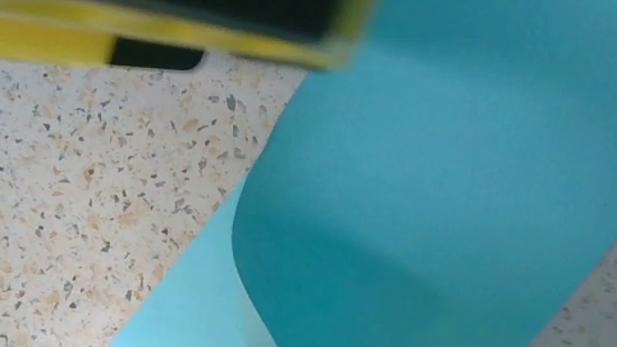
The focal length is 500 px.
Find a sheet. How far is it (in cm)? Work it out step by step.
Pixel: (466, 210)
Endpoints: (307, 77), (578, 281)
Span in pixels = sqrt((578 - 307)^2 + (281 - 77)^2) = 339 px
True span ≈ 9.9 cm
Distance from the camera = focal length * true span / span in pixels = 500 * 9.9 / 339 = 14.6 cm
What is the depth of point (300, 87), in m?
0.157
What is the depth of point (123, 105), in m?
0.165
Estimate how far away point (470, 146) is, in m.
0.148
